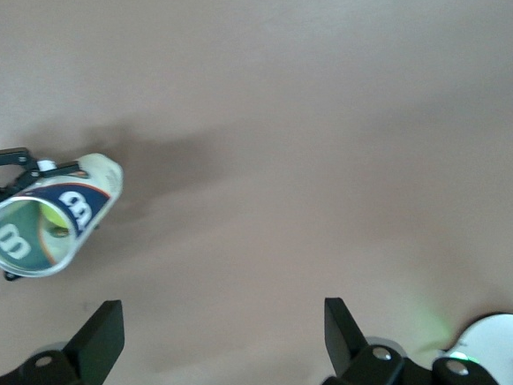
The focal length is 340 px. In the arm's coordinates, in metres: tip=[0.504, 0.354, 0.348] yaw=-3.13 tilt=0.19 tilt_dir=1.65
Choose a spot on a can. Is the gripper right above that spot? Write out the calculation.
Can: pixel (31, 234)
Spot straight below the gripper: (233, 150)
Offset right in the picture: about -0.201 m
Offset up in the picture: about -0.046 m
Picture right, in the arm's axes = (cos(yaw), sin(yaw)) = (cos(-3.13), sin(-3.13)) = (-1.000, -0.012)
Picture up, in the arm's axes = (-sin(yaw), cos(yaw)) = (0.012, -1.000)
Move = offset right * picture right + offset up * picture up = -0.201 * (-1.000, -0.012) + (-0.046) * (0.012, -1.000) = (0.200, 0.048) m
Target = tip + move = (0.504, 0.354) + (0.200, 0.048) = (0.704, 0.402) m
Length of the move = sqrt(0.200^2 + 0.048^2) = 0.206 m
Lined up (within 0.02 m)? 0.206 >= 0.02, so no
